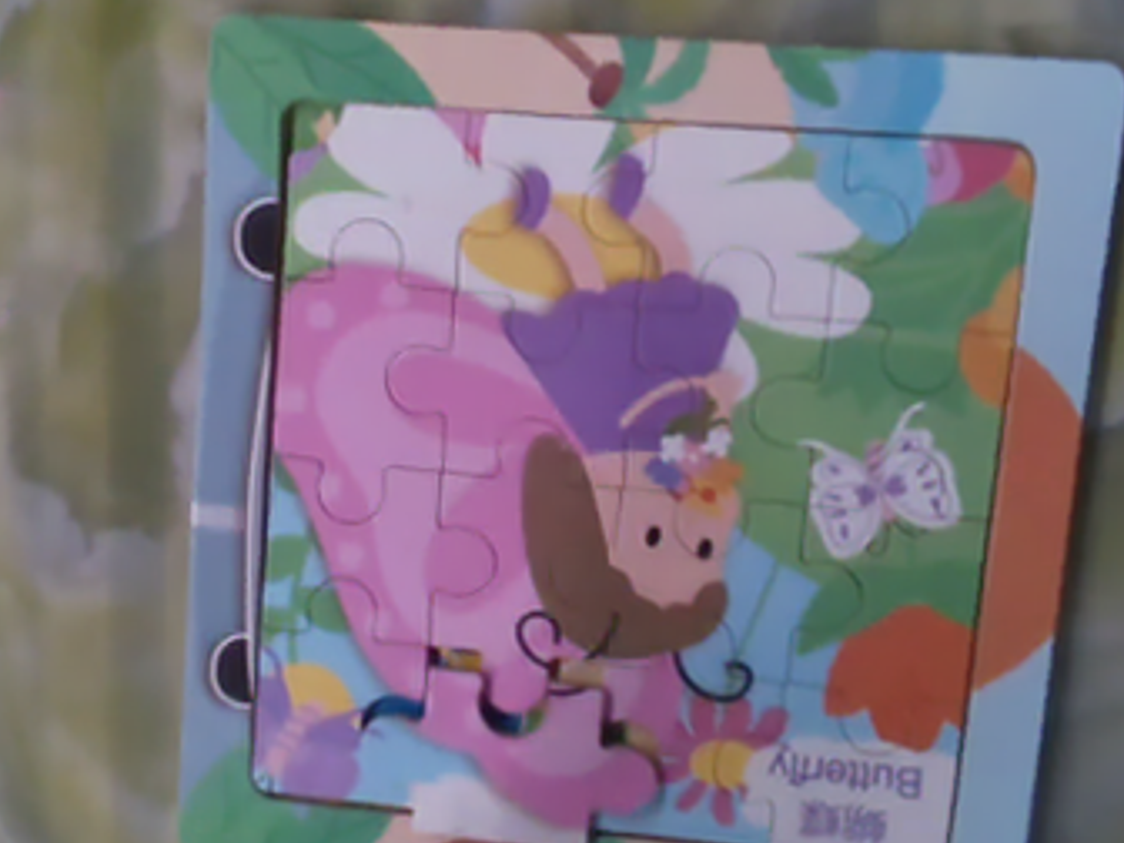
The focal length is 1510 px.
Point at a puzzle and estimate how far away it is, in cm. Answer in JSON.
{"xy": [660, 439], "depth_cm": 25.6}
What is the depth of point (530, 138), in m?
0.250
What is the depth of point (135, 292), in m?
0.266
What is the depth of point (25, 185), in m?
0.265
